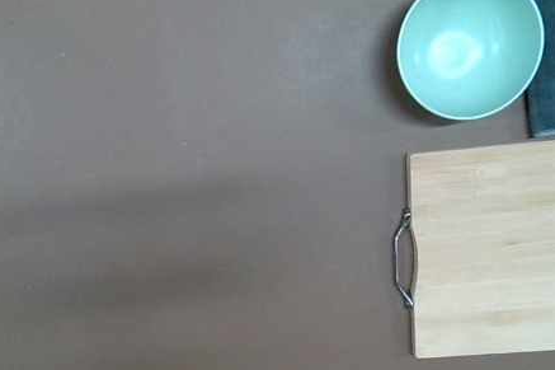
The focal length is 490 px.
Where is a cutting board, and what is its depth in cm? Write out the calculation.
Position in the image: (530, 253)
Edges: (521, 144), (533, 350)
Size in the image = √((533 - 521)² + (350 - 144)²) = 206 px
Actual size ≈ 23.3 cm
Distance = focal length × actual size / size in the image = 490 × 23.3 / 206 = 55.4 cm
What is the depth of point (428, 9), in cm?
47.4
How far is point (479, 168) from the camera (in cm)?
51.7
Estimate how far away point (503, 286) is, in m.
0.541
